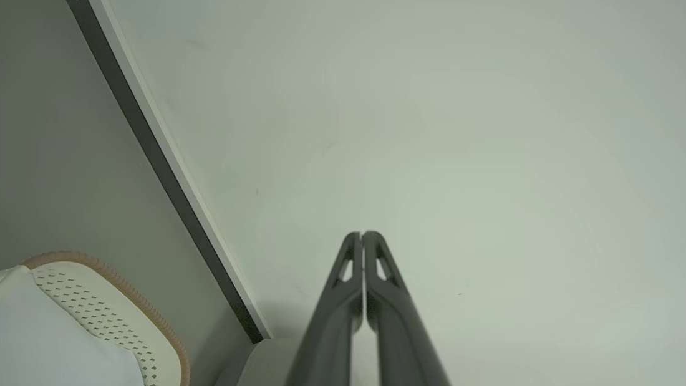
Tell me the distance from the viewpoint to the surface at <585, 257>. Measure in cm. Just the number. 62.3
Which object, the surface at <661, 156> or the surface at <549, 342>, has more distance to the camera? surface at <549, 342>
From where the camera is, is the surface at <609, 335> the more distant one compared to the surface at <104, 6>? yes
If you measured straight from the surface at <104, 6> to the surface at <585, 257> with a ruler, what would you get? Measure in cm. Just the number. 102.6
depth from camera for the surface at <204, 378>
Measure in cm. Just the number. 66.9
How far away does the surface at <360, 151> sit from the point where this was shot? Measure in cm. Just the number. 58.2
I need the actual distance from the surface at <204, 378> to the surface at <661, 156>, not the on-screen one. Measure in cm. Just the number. 103.7
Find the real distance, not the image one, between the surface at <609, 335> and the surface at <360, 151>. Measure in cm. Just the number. 80.8
